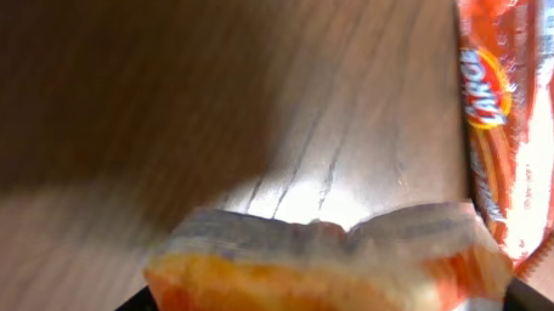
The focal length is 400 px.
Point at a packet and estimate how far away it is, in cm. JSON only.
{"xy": [280, 293], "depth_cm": 6.4}
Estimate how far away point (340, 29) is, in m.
0.13
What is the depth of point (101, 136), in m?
0.11
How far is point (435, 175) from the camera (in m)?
0.17
